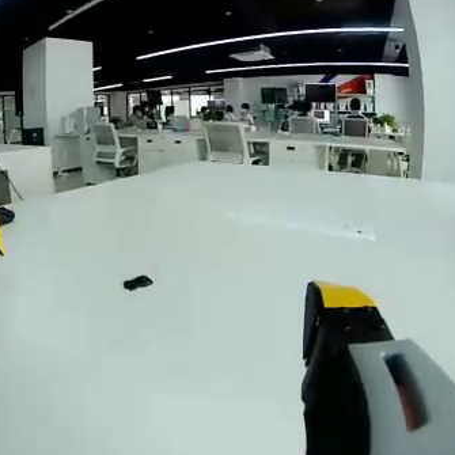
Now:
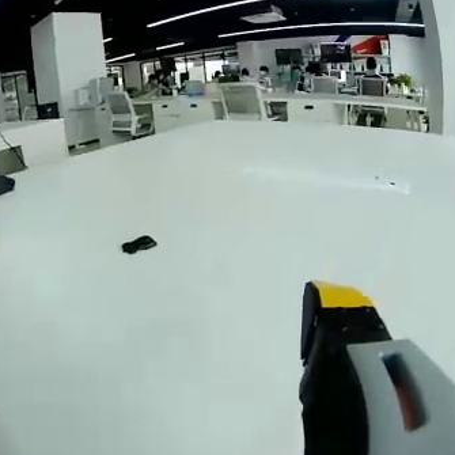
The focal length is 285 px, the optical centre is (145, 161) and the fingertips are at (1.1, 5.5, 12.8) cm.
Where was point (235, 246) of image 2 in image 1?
[220, 286]
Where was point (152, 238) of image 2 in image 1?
[149, 277]
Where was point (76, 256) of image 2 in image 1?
[81, 290]
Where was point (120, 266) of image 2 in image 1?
[118, 302]
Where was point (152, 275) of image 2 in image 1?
[149, 310]
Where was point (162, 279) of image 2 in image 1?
[158, 312]
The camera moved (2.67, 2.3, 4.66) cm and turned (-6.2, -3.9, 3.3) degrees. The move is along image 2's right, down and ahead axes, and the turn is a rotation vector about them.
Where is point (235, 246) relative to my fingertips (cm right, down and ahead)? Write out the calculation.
In image 1: (220, 286)
Lens distortion: too large to triangulate
Depth ≈ 25.3 cm
Right of the camera ≈ 8.6 cm
Down from the camera ≈ 8.1 cm
From the fingertips = (right, down, depth) − fingertips = (8.6, 8.1, 25.3) − (1.1, 5.5, 12.8) = (7.5, 2.6, 12.5) cm
Is that point where the fingertips would close? no
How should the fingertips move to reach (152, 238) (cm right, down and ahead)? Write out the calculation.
In image 1: (149, 277)
Lens distortion: small
Without the rotation = (149, 277) rotated by (6.2, 3.9, -3.3) degrees = (174, 242)
Disparity in x = 174 − 152 = 22 px
Pixels from centre = 174 − 145 = 29 px
Depth = (focal length × move right − pixels from centre × move ahead) ÷ disparity = (285 × 2.67 − 29 × 4.66) ÷ 22 = (760.95 − 135.14) ÷ 22 = 625.81 ÷ 22 = 28.4 cm
Right of the camera = (x − centre x) × depth ÷ focal length = (152 − 145) × 28.4 ÷ 285 = 0.7 cm
Down from the camera = (y − centre y) × depth ÷ focal length = (238 − 161) × 28.4 ÷ 285 = 7.7 cm
From the fingertips = (right, down, depth) − fingertips = (0.7, 7.7, 28.4) − (1.1, 5.5, 12.8) = (-0.4, 2.2, 15.6) cm
Is that point where the fingertips would close? no
